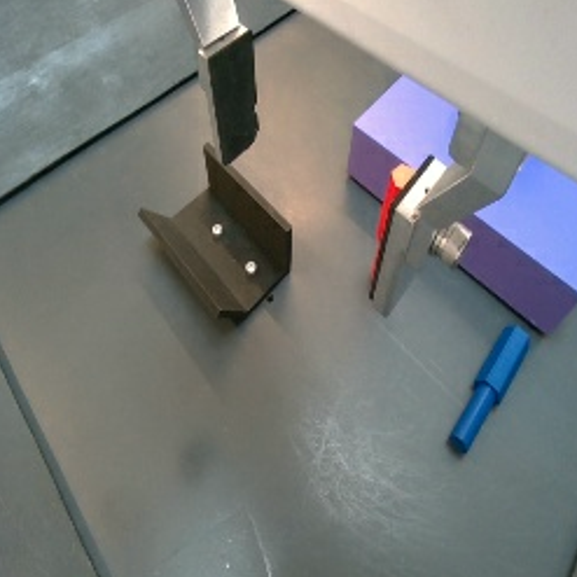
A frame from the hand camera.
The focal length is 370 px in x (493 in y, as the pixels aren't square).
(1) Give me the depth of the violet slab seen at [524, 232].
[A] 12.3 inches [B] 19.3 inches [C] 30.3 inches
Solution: A
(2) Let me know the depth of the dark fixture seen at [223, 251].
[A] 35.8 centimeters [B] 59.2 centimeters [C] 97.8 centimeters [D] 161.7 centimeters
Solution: A
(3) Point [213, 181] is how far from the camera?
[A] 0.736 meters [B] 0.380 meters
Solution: B
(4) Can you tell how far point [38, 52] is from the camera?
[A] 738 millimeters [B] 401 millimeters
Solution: B
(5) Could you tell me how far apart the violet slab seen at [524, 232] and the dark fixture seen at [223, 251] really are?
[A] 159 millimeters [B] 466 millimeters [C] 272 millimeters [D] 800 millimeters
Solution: C
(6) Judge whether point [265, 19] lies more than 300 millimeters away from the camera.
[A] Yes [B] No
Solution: A
